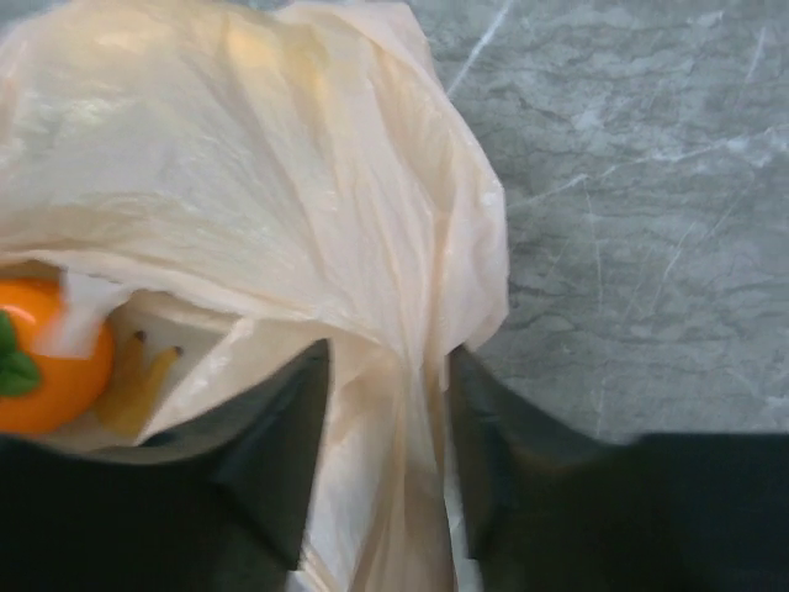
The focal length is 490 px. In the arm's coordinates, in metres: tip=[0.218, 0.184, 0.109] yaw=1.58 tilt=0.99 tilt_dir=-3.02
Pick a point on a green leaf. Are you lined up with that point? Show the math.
Green leaf: pixel (20, 375)
Spot straight below the gripper: (409, 351)
Offset right in the picture ≈ -0.182 m
Offset up in the picture ≈ -0.011 m
Picture right, in the arm's axes = (cos(yaw), sin(yaw)) = (cos(1.58), sin(1.58)) = (-0.009, 1.000)
Picture up, in the arm's axes = (-sin(yaw), cos(yaw)) = (-1.000, -0.009)
Move = offset right × picture right + offset up × picture up = -0.182 × (-0.009, 1.000) + (-0.011) × (-1.000, -0.009) = (0.013, -0.182) m
Target = tip + move = (0.218, 0.184) + (0.013, -0.182) = (0.231, 0.002) m
Length of the move = √(0.013² + (-0.182)²) = 0.182 m
Lined up (within 0.02 m)? 0.182 ≥ 0.02, so no
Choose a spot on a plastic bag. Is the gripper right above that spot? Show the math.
Plastic bag: pixel (275, 172)
Spot straight below the gripper: (409, 351)
Offset right in the picture ≈ -0.059 m
Offset up in the picture ≈ 0.077 m
Picture right, in the arm's axes = (cos(yaw), sin(yaw)) = (cos(1.58), sin(1.58)) = (-0.009, 1.000)
Picture up, in the arm's axes = (-sin(yaw), cos(yaw)) = (-1.000, -0.009)
Move = offset right × picture right + offset up × picture up = -0.059 × (-0.009, 1.000) + 0.077 × (-1.000, -0.009) = (-0.076, -0.060) m
Target = tip + move = (0.218, 0.184) + (-0.076, -0.060) = (0.142, 0.124) m
Length of the move = √((-0.076)² + (-0.060)²) = 0.097 m
Lined up (within 0.02 m)? 0.097 ≥ 0.02, so no
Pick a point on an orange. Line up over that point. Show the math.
Orange: pixel (47, 391)
Spot straight below the gripper: (409, 351)
Offset right in the picture ≈ -0.176 m
Offset up in the picture ≈ -0.019 m
Picture right, in the arm's axes = (cos(yaw), sin(yaw)) = (cos(1.58), sin(1.58)) = (-0.009, 1.000)
Picture up, in the arm's axes = (-sin(yaw), cos(yaw)) = (-1.000, -0.009)
Move = offset right × picture right + offset up × picture up = -0.176 × (-0.009, 1.000) + (-0.019) × (-1.000, -0.009) = (0.021, -0.176) m
Target = tip + move = (0.218, 0.184) + (0.021, -0.176) = (0.239, 0.008) m
Length of the move = √(0.021² + (-0.176)²) = 0.177 m
Lined up before the move (within 0.02 m)? 0.177 ≥ 0.02, so no
